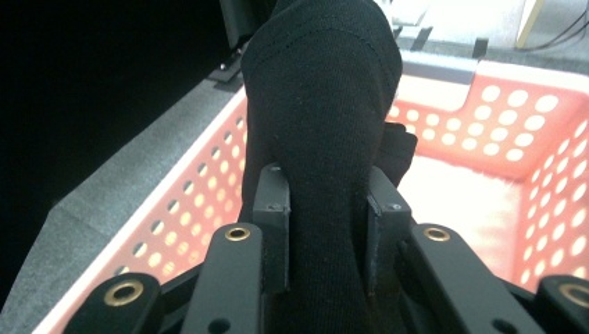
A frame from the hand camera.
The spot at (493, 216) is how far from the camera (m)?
0.211

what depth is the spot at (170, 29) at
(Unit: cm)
90.6

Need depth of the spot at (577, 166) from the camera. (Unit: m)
0.158

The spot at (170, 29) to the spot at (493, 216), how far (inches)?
38.4

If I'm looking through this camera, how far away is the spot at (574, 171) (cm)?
15.8

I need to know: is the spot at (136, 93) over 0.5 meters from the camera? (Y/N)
Y

